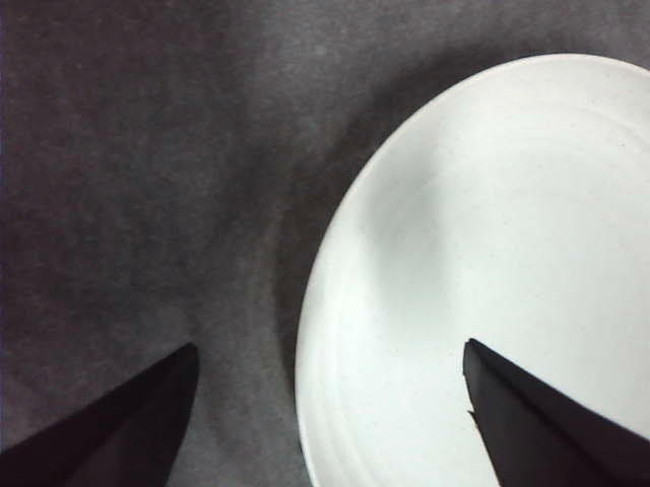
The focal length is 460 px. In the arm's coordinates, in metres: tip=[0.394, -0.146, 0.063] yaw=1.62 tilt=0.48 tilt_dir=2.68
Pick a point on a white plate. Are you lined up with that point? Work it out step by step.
White plate: at (493, 225)
Where the gripper would land: (321, 344)
Gap right in the image ≈ 0.069 m
Gap up in the image ≈ 0.039 m
Image right, in the arm's axes = (cos(yaw), sin(yaw)) = (cos(1.62), sin(1.62)) = (-0.049, 0.999)
Image up, in the arm's axes = (-sin(yaw), cos(yaw)) = (-0.999, -0.049)
Move = gap right * image right + gap up * image up = 0.069 * (-0.049, 0.999) + 0.039 * (-0.999, -0.049) = (-0.042, 0.067) m
Target = tip + move = (0.394, -0.146) + (-0.042, 0.067) = (0.352, -0.079) m
Length of the move = sqrt((-0.042)^2 + 0.067^2) = 0.079 m
Lined up (within 0.02 m)? 0.079 >= 0.02, so no
